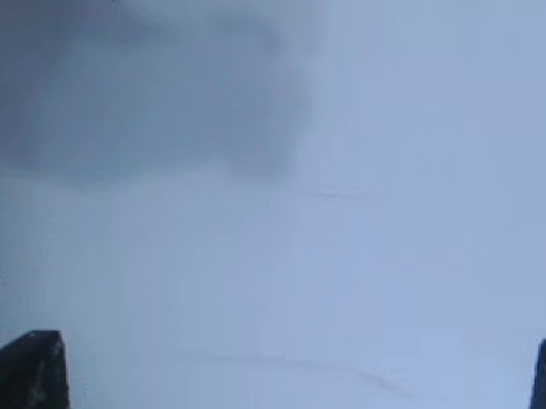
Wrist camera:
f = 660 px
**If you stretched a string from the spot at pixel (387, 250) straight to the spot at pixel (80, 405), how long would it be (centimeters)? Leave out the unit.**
13.5

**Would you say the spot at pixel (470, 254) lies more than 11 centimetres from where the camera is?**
yep

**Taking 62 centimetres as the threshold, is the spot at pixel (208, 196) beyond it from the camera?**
nope

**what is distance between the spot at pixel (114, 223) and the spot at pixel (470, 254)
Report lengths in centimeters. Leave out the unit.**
14.4

